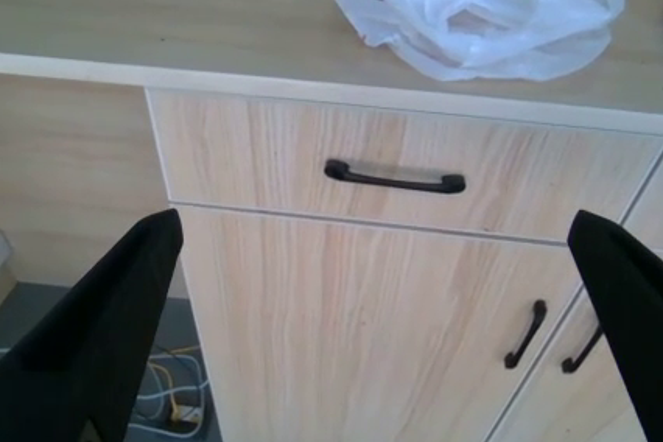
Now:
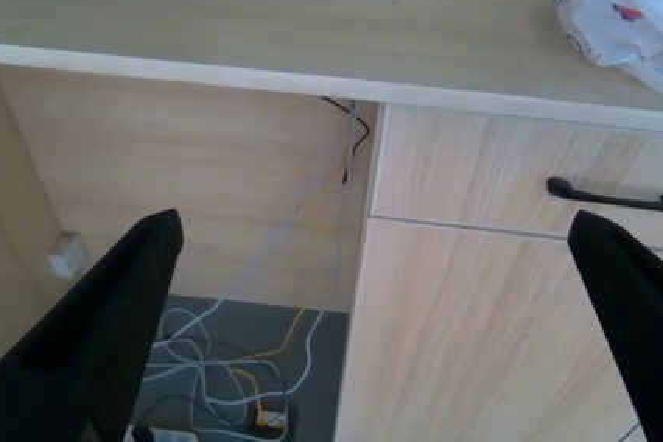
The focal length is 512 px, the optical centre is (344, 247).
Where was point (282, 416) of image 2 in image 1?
[197, 410]
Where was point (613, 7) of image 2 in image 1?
out of view
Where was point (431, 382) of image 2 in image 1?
[290, 371]
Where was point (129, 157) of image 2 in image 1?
[36, 153]
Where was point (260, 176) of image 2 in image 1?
hidden
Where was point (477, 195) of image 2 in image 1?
[263, 179]
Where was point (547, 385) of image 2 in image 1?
[402, 373]
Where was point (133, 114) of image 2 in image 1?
[32, 110]
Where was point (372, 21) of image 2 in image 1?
[167, 7]
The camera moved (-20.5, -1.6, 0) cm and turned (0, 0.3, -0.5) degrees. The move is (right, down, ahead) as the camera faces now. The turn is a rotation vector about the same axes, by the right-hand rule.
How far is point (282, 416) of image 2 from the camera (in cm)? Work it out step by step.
In image 1: (197, 410)
Lens distortion: small
Without the rotation = (197, 410) rotated by (0, -0.3, 0.5) degrees = (193, 409)
Disparity in x = 193 - 282 = -89 px
Pixels from centre = 193 - 344 = -151 px
Depth = (focal length · move right - pixels from centre · move ahead) / disparity = (512 · (-20.5) - (-151) · 0) / (-89) = (-10496 - 0) / (-89) = -10496 / (-89) = 117.9 cm
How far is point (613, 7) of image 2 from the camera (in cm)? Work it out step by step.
In image 1: out of view, so can't triangulate
Depth ≈ 40.9 cm
